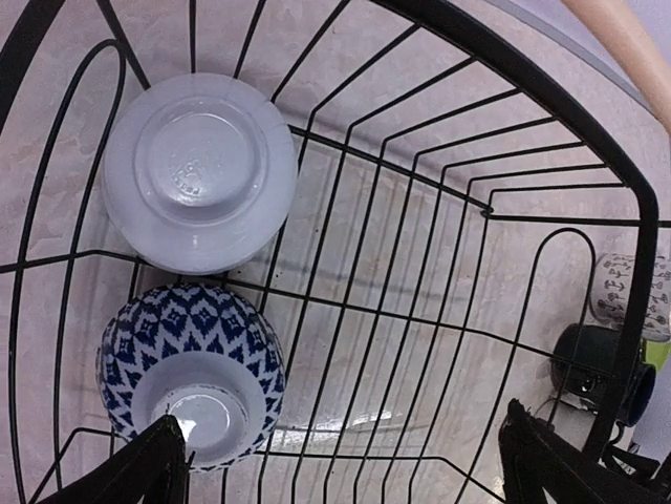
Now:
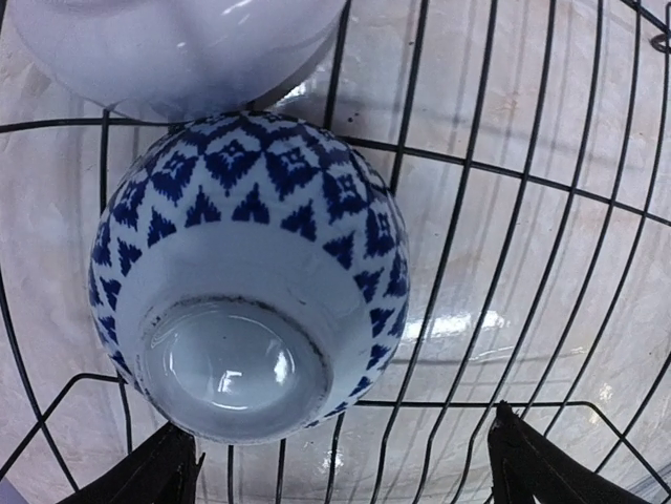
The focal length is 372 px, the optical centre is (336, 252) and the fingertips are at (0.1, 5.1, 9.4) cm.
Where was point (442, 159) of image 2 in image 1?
[328, 303]
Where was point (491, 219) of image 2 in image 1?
[359, 337]
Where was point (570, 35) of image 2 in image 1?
[419, 218]
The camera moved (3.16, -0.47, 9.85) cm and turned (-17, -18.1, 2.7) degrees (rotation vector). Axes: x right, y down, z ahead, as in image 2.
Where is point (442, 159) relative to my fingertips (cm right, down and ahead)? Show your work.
In image 1: (328, 303)
Lens distortion: too large to triangulate
Estimated depth ≈ 14.8 cm
Right of the camera ≈ 4.5 cm
Down from the camera ≈ -3.9 cm
Offset = (right, down, depth) - fingertips = (4.5, -3.9, 14.8) - (0.1, 5.1, 9.4) = (4.4, -9.0, 5.4) cm
Between the fingers? no
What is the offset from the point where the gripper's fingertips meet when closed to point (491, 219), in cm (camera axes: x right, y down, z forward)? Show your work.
In image 1: (359, 337)
Lens distortion: small
Without the rotation = (359, 337) rotated by (17, 18.1, -2.7) degrees = (484, 222)
Disparity in x = 484 - 491 = -7 px, too small to triangulate
Estimated depth ≈ 16.0 cm
Right of the camera ≈ 7.1 cm
Down from the camera ≈ -1.5 cm
Offset = (right, down, depth) - fingertips = (7.1, -1.5, 16.0) - (0.1, 5.1, 9.4) = (7.0, -6.6, 6.6) cm
Between the fingers? no
